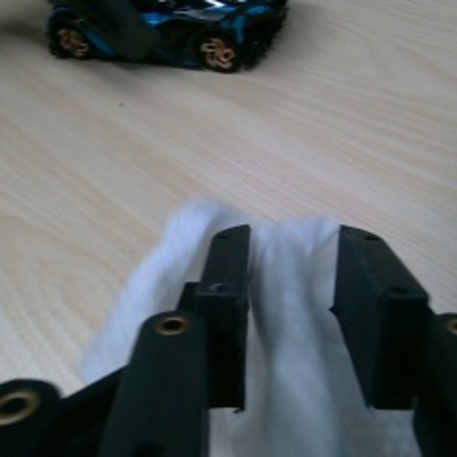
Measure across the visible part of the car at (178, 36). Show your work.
Physical size ~ 12.8 cm
Edges: (48, 36), (275, 36)
Apparent size = 275 - 48 = 227 px
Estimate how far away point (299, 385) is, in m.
0.098
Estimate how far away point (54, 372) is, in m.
0.132
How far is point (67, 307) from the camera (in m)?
0.146
